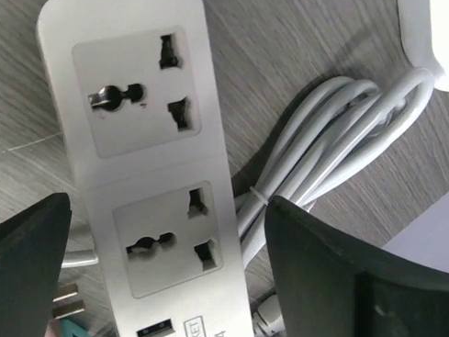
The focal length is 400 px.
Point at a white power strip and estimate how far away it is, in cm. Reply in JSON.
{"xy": [121, 32], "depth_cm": 11.6}
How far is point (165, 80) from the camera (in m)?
0.12
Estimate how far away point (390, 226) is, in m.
0.28
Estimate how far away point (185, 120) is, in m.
0.13
